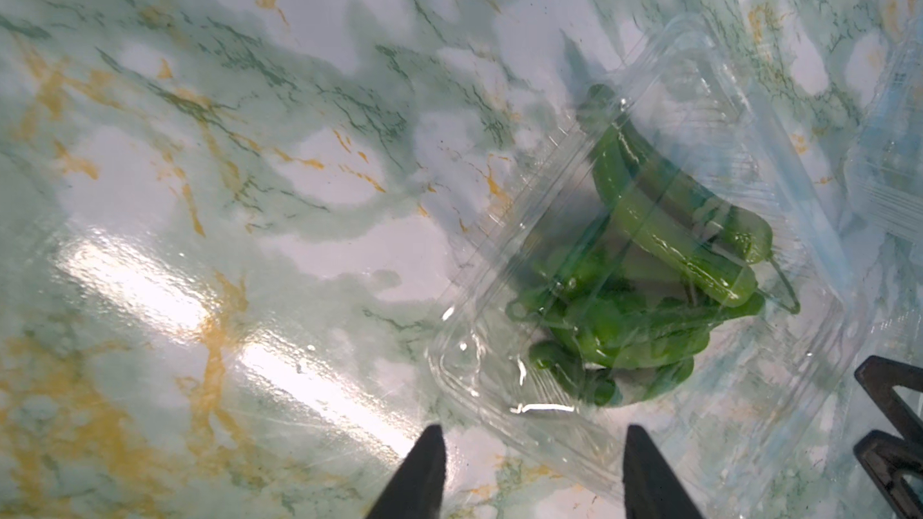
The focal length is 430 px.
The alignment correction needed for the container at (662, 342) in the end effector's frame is 0.062 metres right and 0.052 metres down.
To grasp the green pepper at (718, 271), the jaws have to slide right.
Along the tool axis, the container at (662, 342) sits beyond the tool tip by 0.086 metres.
